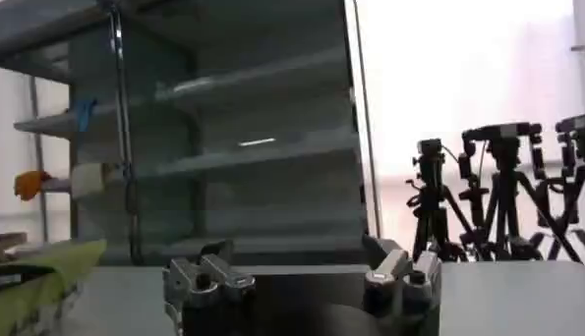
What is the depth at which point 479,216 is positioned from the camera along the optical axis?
3.831ft

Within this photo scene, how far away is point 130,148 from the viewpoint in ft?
4.477

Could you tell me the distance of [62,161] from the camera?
241.3 cm

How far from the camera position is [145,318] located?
495 millimetres

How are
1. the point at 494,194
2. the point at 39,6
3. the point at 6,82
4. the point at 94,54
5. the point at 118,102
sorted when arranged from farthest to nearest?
the point at 6,82
the point at 94,54
the point at 39,6
the point at 118,102
the point at 494,194

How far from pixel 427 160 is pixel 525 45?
2.852ft

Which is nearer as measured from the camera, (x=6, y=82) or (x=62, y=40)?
(x=62, y=40)

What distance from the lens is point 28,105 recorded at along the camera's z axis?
2517 millimetres

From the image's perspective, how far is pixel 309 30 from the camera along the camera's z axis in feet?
5.439

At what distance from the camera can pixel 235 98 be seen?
1603mm

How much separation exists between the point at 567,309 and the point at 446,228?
0.742 meters

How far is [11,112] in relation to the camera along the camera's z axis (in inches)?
101.38

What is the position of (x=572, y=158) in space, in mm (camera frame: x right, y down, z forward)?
(1089, -36, 1255)

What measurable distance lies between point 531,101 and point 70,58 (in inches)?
94.02

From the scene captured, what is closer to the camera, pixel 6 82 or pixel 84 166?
pixel 84 166

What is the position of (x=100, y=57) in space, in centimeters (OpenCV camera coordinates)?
(-107.5, -61.8, 182.7)

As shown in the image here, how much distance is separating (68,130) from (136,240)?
34.83 inches

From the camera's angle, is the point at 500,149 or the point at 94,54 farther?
the point at 94,54

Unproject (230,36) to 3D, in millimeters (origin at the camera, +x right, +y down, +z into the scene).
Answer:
(-330, -698, 1752)

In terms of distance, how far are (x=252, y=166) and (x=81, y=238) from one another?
1.236m

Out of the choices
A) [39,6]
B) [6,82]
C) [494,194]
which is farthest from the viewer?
[6,82]

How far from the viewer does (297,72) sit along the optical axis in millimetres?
1339

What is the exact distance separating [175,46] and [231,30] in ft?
1.050
